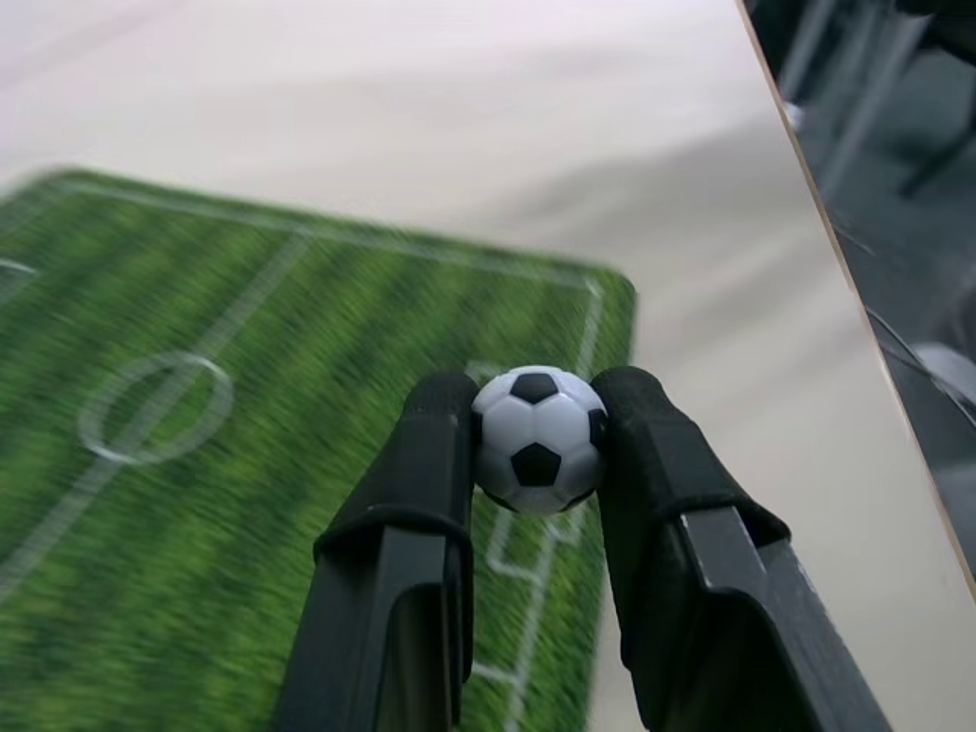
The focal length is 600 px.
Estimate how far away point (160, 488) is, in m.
0.133
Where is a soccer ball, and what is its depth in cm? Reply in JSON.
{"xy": [540, 418], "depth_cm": 8.6}
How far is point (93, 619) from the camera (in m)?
0.113
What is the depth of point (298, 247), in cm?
20.0
